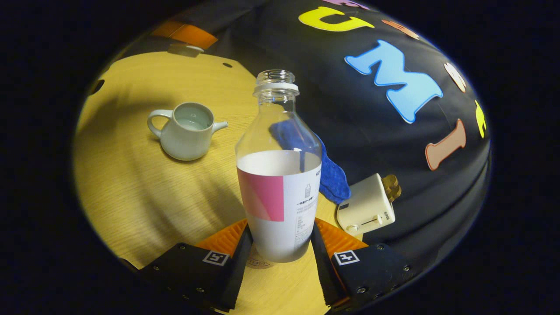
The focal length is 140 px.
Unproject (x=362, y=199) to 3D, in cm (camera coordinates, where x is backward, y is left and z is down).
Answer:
(-29.5, -20.2, 10.8)

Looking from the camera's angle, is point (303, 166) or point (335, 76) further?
point (335, 76)

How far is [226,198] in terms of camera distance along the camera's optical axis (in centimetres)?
20.0

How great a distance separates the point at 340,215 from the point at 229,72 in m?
0.69

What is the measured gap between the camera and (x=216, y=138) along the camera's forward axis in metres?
0.25

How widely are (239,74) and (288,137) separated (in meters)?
0.61

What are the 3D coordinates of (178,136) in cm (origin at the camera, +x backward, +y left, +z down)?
(-14.0, 13.1, -3.6)

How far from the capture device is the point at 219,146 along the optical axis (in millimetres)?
245

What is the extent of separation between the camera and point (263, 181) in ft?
0.24

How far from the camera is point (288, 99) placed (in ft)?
0.26

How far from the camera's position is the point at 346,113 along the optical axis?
406 millimetres

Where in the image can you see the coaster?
[258, 262]

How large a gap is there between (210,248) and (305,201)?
0.08 m

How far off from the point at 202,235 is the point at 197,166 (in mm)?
122

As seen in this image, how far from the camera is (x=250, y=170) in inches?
2.91

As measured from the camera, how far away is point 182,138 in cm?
14.4

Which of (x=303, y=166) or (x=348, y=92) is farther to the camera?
(x=348, y=92)

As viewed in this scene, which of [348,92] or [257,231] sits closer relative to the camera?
[257,231]
